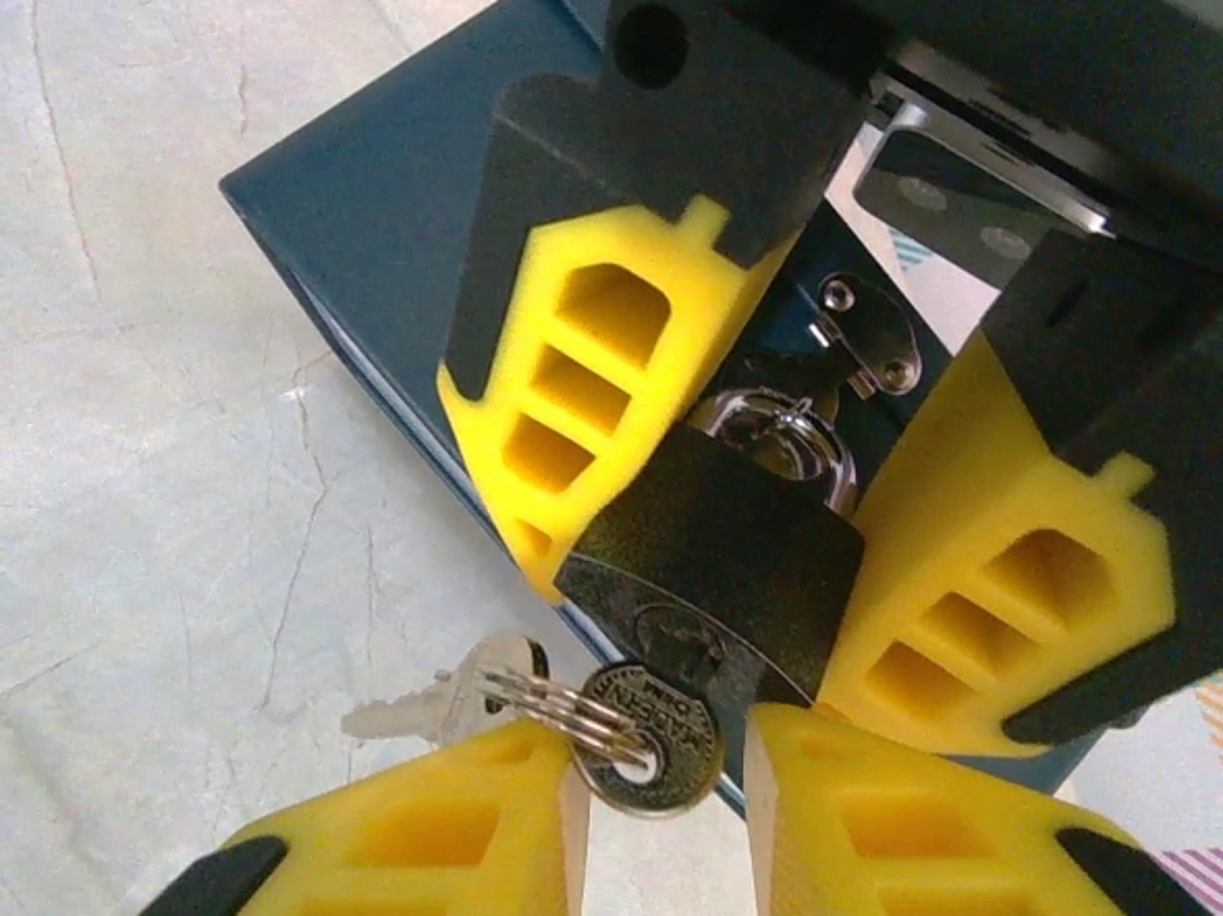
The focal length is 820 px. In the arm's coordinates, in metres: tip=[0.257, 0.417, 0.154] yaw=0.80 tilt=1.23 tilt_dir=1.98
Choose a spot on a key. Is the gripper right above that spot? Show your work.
Key: pixel (646, 738)
Spot straight below the gripper: (667, 749)
Offset right in the image ≈ -0.009 m
Offset up in the image ≈ -0.001 m
Image right, in the arm's axes = (cos(yaw), sin(yaw)) = (cos(0.80), sin(0.80)) = (0.697, 0.717)
Image up, in the arm's axes = (-sin(yaw), cos(yaw)) = (-0.717, 0.697)
Move = offset right × image right + offset up × image up = -0.009 × (0.697, 0.717) + (-0.001) × (-0.717, 0.697) = (-0.006, -0.007) m
New position = tip + move = (0.257, 0.417) + (-0.006, -0.007) = (0.251, 0.410) m
Length of the move = √((-0.006)² + (-0.007)²) = 0.009 m
Lined up (within 0.02 m)? 0.009 < 0.02, so yes
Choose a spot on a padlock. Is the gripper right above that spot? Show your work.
Padlock: pixel (717, 566)
Spot straight below the gripper: (667, 749)
Offset right in the image ≈ -0.006 m (measured parallel to the ground, though from here the point appears right of the landing spot)
Offset up in the image ≈ 0.016 m
Image right, in the arm's axes = (cos(yaw), sin(yaw)) = (cos(0.80), sin(0.80)) = (0.697, 0.717)
Image up, in the arm's axes = (-sin(yaw), cos(yaw)) = (-0.717, 0.697)
Move = offset right × image right + offset up × image up = -0.006 × (0.697, 0.717) + 0.016 × (-0.717, 0.697) = (-0.016, 0.007) m
New position = tip + move = (0.257, 0.417) + (-0.016, 0.007) = (0.241, 0.424) m
Length of the move = √((-0.016)² + 0.007²) = 0.017 m
Lined up (within 0.02 m)? 0.017 < 0.02, so yes
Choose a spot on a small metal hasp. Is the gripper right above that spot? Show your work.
Small metal hasp: pixel (862, 337)
Spot straight below the gripper: (667, 749)
Offset right in the image ≈ 0.016 m
Offset up in the image ≈ 0.056 m
Image right, in the arm's axes = (cos(yaw), sin(yaw)) = (cos(0.80), sin(0.80)) = (0.697, 0.717)
Image up, in the arm's axes = (-sin(yaw), cos(yaw)) = (-0.717, 0.697)
Move = offset right × image right + offset up × image up = 0.016 × (0.697, 0.717) + 0.056 × (-0.717, 0.697) = (-0.029, 0.051) m
New position = tip + move = (0.257, 0.417) + (-0.029, 0.051) = (0.228, 0.468) m
Length of the move = √((-0.029)² + 0.051²) = 0.059 m
Lined up (within 0.02 m)? 0.059 ≥ 0.02, so no
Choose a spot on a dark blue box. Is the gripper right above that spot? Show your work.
Dark blue box: pixel (397, 212)
Spot straight below the gripper: (667, 749)
Offset right in the image ≈ -0.038 m
Offset up in the image ≈ 0.076 m
Image right, in the arm's axes = (cos(yaw), sin(yaw)) = (cos(0.80), sin(0.80)) = (0.697, 0.717)
Image up, in the arm's axes = (-sin(yaw), cos(yaw)) = (-0.717, 0.697)
Move = offset right × image right + offset up × image up = -0.038 × (0.697, 0.717) + 0.076 × (-0.717, 0.697) = (-0.081, 0.026) m
New position = tip + move = (0.257, 0.417) + (-0.081, 0.026) = (0.176, 0.443) m
Length of the move = √((-0.081)² + 0.026²) = 0.085 m
Lined up (within 0.02 m)? 0.085 ≥ 0.02, so no
